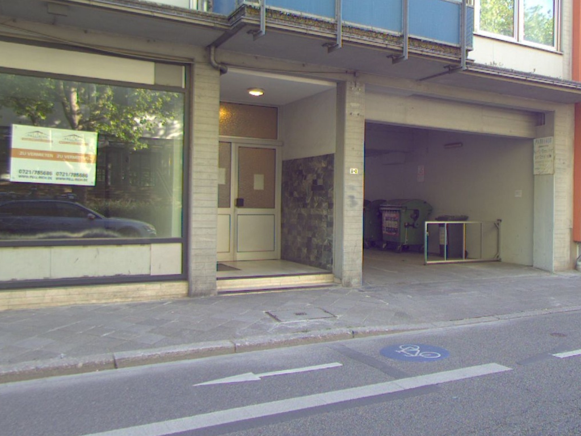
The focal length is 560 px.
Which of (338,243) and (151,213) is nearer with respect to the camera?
(338,243)

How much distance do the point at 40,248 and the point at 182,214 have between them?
6.15 feet

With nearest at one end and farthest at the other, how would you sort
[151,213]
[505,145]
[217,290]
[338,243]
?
1. [217,290]
2. [338,243]
3. [151,213]
4. [505,145]

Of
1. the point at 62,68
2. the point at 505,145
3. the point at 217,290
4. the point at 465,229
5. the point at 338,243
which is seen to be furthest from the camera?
the point at 465,229

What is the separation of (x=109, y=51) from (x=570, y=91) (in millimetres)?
8602

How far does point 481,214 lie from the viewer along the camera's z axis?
45.0ft

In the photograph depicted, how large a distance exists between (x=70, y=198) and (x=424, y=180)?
12736mm

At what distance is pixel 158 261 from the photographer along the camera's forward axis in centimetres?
822

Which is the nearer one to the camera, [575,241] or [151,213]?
[151,213]

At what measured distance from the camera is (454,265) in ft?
37.1

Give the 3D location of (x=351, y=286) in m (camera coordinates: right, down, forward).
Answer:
(1.02, 1.09, 9.24)

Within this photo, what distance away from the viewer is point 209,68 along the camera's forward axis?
8346mm

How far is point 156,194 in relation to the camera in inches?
379

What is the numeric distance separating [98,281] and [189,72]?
3107 millimetres

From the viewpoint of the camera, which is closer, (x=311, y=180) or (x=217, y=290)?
(x=217, y=290)

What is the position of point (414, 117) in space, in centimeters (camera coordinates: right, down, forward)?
(242, -188, 1066)

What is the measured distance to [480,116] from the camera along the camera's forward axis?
11374 mm

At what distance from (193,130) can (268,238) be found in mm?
3800

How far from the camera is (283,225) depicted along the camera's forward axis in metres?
11.5

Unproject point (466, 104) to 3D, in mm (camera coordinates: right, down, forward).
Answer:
(3644, -2251, 11243)

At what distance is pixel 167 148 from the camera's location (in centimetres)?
893

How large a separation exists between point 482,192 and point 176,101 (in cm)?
827

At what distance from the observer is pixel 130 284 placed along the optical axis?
8077 mm
